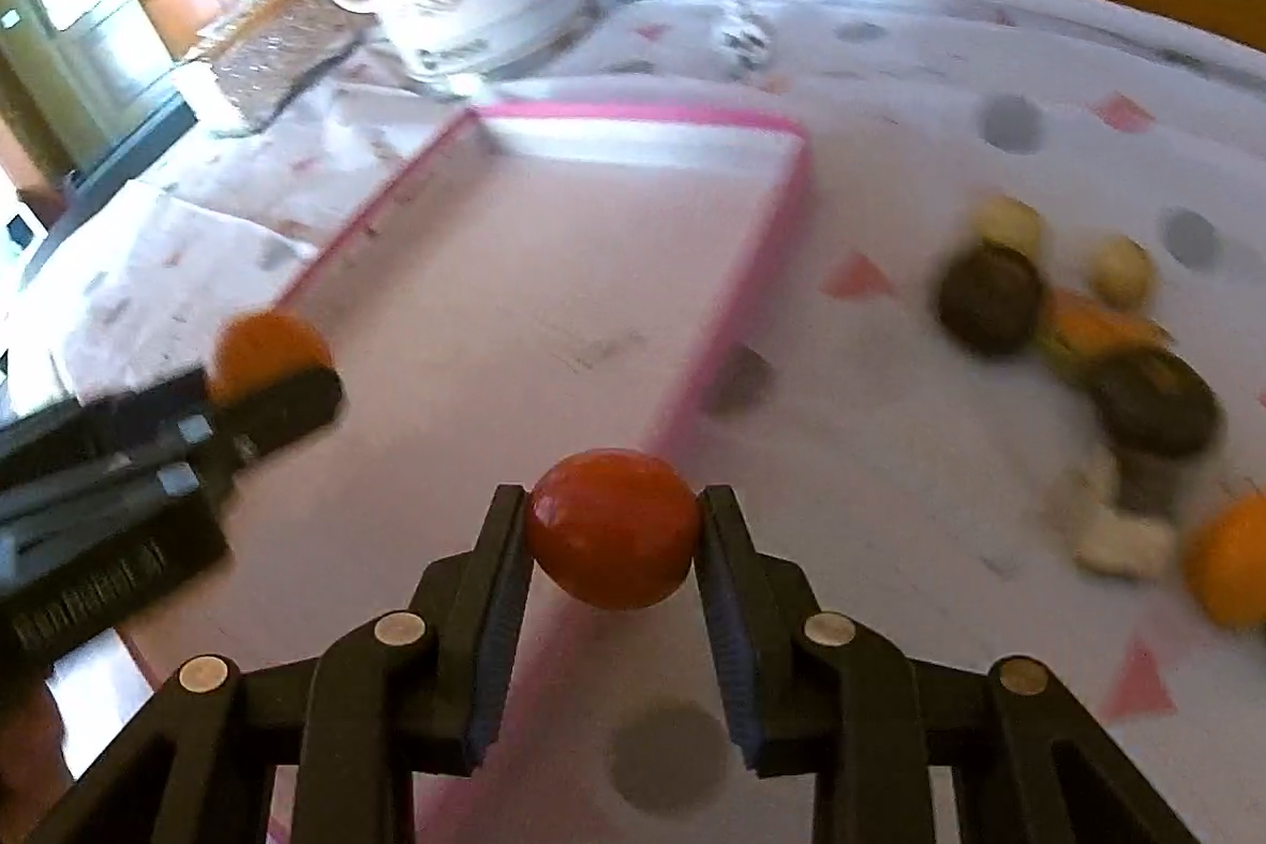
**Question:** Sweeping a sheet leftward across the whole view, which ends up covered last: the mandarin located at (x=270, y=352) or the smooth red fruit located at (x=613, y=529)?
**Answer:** the mandarin

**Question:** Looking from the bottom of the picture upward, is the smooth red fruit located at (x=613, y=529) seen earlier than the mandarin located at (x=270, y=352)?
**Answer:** yes

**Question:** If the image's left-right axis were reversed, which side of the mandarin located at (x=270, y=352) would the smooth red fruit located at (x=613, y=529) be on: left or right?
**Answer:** left

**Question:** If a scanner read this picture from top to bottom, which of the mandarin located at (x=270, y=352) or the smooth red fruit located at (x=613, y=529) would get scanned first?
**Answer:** the mandarin

